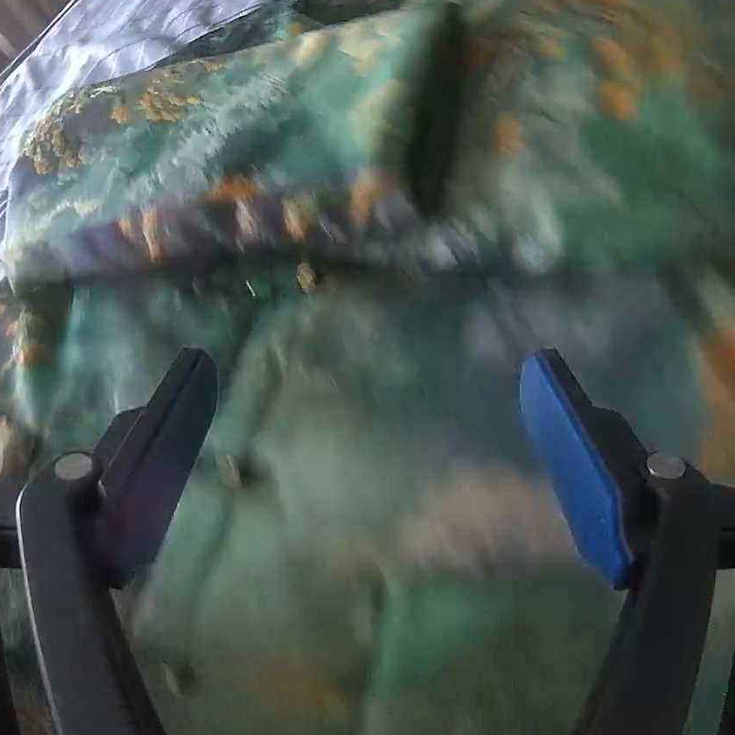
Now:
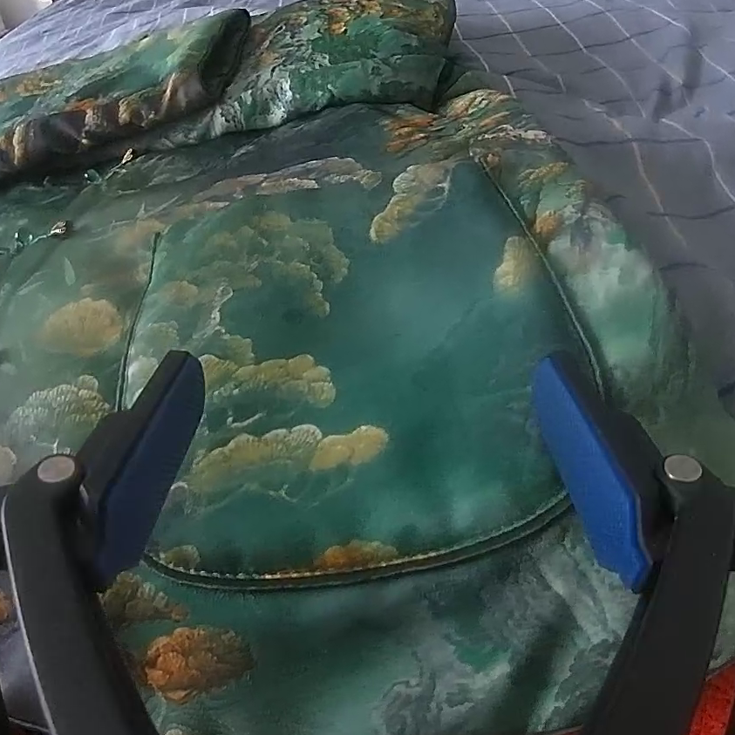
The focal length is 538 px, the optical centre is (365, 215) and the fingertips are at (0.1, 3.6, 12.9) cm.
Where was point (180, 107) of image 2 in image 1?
[380, 229]
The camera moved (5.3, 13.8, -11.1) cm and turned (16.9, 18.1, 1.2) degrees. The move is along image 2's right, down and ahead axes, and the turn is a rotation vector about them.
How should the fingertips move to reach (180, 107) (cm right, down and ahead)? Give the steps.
Same point in image 1: (380, 229)
Lens distortion: small
With the camera's turn undone = (380, 229) rotated by (-16.9, -18.1, -1.2) degrees = (202, 401)
Parallax in y = 401 - 107 = 294 px
Pixels from centre = 401 - 215 = 186 px
Depth = (focal length * move down - pixels from centre * move ahead) / parallax = (538 * 13.8 - 186 * (-11.1)) / 294 = (7424.4 - (-2064.6)) / 294 = 9489 / 294 = 32.3 cm
Right of the camera: about -11.7 cm
Down from the camera: about -6.9 cm
Offset = (right, down, depth) - fingertips = (-11.7, -6.9, 32.3) - (0.1, 3.6, 12.9) = (-11.8, -10.5, 19.4) cm
Between the fingers? no
